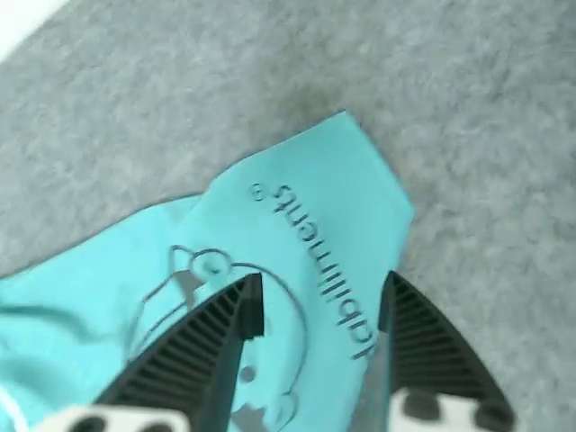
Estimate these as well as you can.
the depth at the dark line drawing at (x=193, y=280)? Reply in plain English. 282 millimetres from the camera.
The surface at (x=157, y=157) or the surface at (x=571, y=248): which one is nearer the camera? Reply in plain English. The surface at (x=571, y=248) is closest.
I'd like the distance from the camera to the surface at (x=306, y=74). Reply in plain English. It's about 286 millimetres away.
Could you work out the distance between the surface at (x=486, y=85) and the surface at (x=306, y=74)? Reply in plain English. Close to 120 millimetres.
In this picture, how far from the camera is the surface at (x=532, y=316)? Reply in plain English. About 254 millimetres.
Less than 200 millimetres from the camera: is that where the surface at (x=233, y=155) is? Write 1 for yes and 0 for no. 0
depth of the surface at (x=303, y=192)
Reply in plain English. 273 millimetres or so.
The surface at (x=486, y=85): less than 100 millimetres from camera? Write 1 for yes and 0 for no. 0
